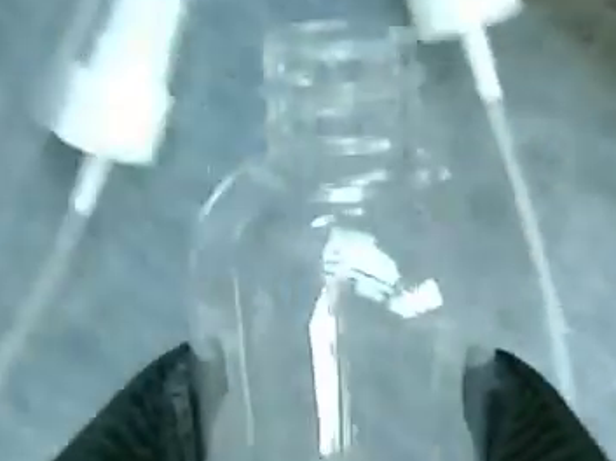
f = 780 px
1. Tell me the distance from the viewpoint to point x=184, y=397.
112 millimetres.
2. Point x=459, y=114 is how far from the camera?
184 millimetres.
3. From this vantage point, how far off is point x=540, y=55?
177 millimetres.
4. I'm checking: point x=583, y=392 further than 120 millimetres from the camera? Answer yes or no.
Yes.
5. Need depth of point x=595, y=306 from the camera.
197 millimetres.
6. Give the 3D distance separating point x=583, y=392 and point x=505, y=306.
33 millimetres.
